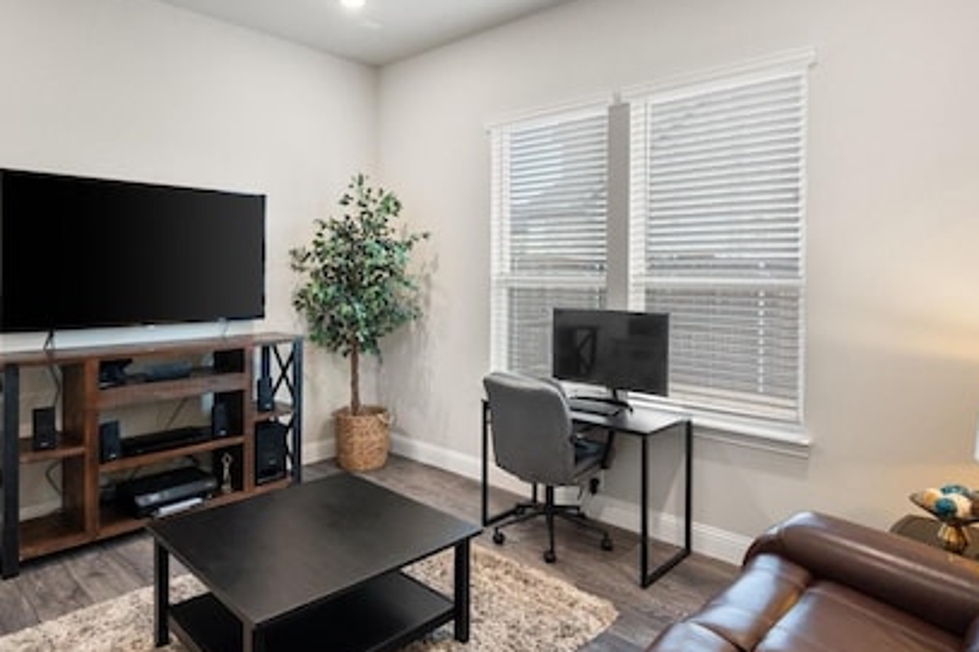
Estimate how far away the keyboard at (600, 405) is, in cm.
314.5
